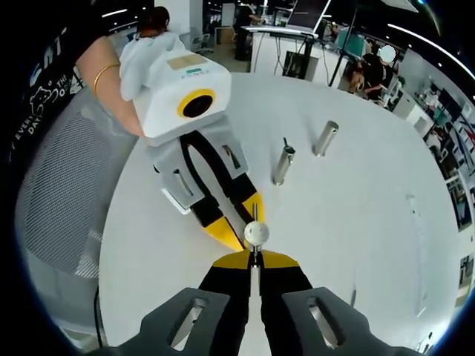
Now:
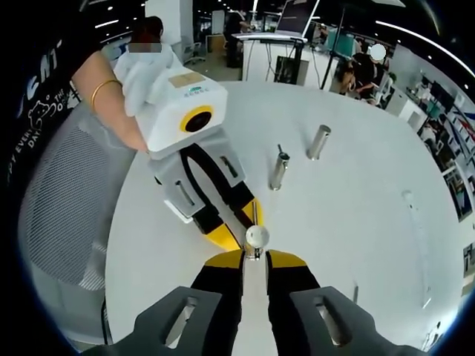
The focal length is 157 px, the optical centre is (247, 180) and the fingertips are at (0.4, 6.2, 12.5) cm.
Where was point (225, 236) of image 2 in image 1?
[224, 230]
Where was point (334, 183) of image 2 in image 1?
[339, 182]
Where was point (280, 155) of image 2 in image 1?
[286, 148]
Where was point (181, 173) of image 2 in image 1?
[180, 162]
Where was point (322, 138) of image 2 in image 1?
[329, 135]
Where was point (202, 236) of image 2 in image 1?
[200, 229]
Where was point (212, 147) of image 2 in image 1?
[214, 135]
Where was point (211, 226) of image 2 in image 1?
[209, 219]
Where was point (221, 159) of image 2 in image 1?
[223, 148]
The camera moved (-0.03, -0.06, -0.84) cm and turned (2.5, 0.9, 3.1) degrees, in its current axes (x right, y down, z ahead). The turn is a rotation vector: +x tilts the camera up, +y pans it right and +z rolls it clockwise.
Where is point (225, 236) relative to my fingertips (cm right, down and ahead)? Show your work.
Same point in image 1: (224, 230)
Lens distortion: small
Corrected for the turn = (224, 230) rotated by (-2.5, -0.9, -3.1) degrees = (224, 239)
Parallax in y = 239 - 236 = 3 px, too small to triangulate
Depth by eye ~ 13.7 cm
Right of the camera ~ -2.0 cm
Down from the camera ~ 5.2 cm
From the fingertips = (right, down, depth) - fingertips = (-2.0, 5.2, 13.7) - (0.4, 6.2, 12.5) = (-2.4, -1.0, 1.2) cm
Is that point where the fingertips would close? maybe
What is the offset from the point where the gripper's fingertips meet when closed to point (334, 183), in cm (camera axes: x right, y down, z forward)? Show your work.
Same point in image 1: (339, 182)
Lens distortion: too large to triangulate
Depth by eye ~ 23.2 cm
Right of the camera ~ 14.3 cm
Down from the camera ~ 0.5 cm
From the fingertips = (right, down, depth) - fingertips = (14.3, 0.5, 23.2) - (0.4, 6.2, 12.5) = (13.9, -5.7, 10.7) cm
Is that point where the fingertips would close? no
